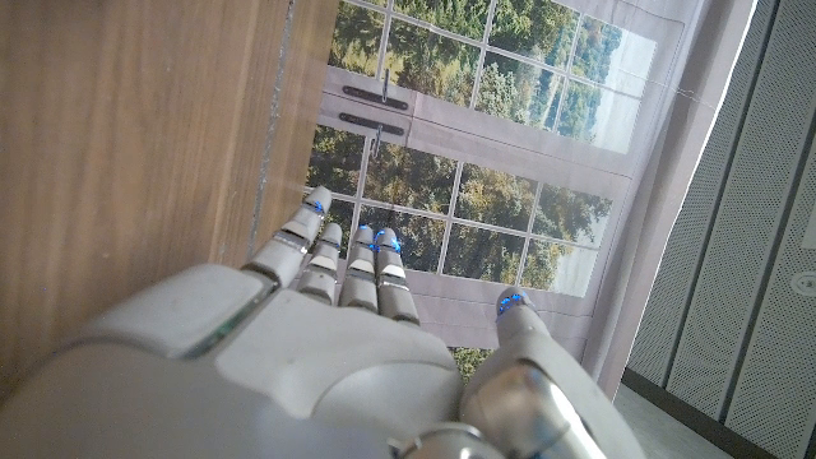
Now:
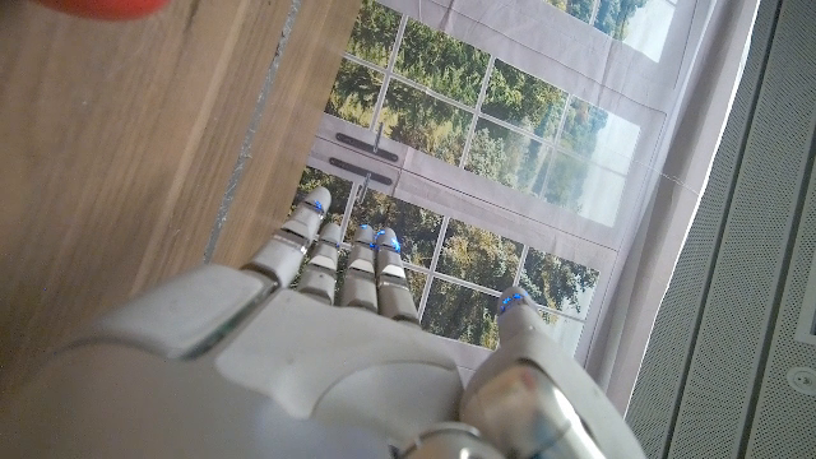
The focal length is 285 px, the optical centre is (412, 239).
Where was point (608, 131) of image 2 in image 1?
[623, 51]
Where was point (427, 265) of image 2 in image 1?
[445, 212]
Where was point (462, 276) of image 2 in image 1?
[479, 218]
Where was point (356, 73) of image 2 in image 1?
[355, 17]
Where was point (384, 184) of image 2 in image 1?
[396, 134]
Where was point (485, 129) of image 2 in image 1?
[494, 64]
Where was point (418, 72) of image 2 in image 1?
[420, 7]
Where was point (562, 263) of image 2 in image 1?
[577, 195]
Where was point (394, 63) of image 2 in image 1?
[394, 1]
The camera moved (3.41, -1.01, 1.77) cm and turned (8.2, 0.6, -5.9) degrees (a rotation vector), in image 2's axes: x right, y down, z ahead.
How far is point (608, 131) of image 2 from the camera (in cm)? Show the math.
Same point in image 1: (623, 51)
Lens distortion: small, but non-square pixels can throw off triangulation
Depth ≈ 66.1 cm
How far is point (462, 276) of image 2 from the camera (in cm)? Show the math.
Same point in image 1: (479, 218)
Lens distortion: small
Without the rotation = (479, 218) rotated by (-8.2, -0.6, 5.9) degrees = (476, 266)
Shift in x = 476 - 462 = 14 px
Pixels from centre = 476 - 412 = 64 px
Depth = (focal length × move right - pixels from centre × move ahead) / shift = (285 × 3.41 - 64 × 1.77) / 14 = (971.85 - 113.28) / 14 = 858.57 / 14 = 61.3 cm
